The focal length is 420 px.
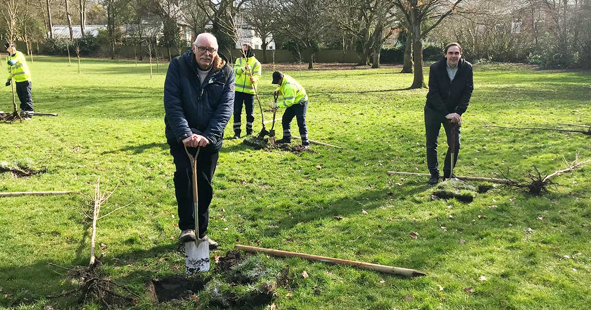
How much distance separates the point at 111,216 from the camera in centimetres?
566

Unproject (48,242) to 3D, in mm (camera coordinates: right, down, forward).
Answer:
(-2885, 1019, 4844)

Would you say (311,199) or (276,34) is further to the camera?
(276,34)

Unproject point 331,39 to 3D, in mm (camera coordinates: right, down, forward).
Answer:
(4018, -12875, 46125)

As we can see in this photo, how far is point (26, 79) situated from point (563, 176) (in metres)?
13.7

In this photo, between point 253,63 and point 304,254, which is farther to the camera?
point 253,63

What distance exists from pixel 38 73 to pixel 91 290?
2986 cm

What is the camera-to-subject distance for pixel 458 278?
423 cm

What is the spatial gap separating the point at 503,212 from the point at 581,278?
180 centimetres

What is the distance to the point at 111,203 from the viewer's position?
6.07 meters

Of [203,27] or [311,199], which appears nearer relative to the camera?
[311,199]

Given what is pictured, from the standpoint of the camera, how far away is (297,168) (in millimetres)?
8211

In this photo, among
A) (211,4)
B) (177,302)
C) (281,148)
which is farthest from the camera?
(211,4)

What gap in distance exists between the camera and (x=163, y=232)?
17.2ft

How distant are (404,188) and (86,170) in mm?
5646

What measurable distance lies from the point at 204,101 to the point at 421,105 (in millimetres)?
13052

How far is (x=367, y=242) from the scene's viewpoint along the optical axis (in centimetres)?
505

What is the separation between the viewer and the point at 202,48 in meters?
4.08

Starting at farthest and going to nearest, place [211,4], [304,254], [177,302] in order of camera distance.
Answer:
[211,4] → [304,254] → [177,302]

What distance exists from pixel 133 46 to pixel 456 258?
2351 inches

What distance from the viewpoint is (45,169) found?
7.44 m

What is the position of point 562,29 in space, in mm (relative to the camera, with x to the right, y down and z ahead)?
(21642, -10153, 33656)

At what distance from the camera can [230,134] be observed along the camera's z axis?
10688 millimetres
